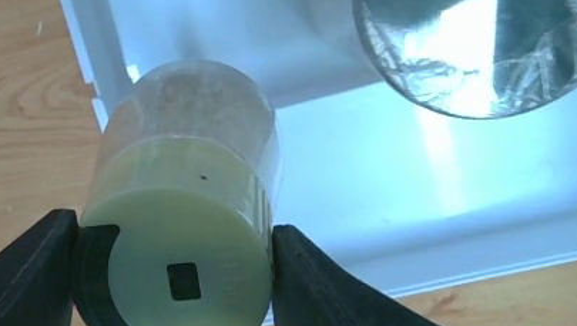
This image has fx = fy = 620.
I'd like the distance from the camera to point (134, 194).
It's about 4.7 in away.
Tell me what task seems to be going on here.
A gripper seems to be picking up a cylindrical container from a tray or placing it there.
What's farther from the viewpoint: point (483, 172) or point (426, 96)?
Point (483, 172) is deeper.
As seen in the photo, which lies farther from the camera: point (388, 281) or the spot located at (174, 282)?
That would be point (388, 281).
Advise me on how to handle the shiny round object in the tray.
Handle it gently, since its shiny, crinkled-looking surface could be easily marked or dented.
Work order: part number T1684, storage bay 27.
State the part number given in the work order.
The part number is T1684.
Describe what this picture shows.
Dark gripper fingers hold a translucent cylindrical container with a pale yellow-green end over a light bluish tray on a wooden surface, with a shiny round object at the upper right.
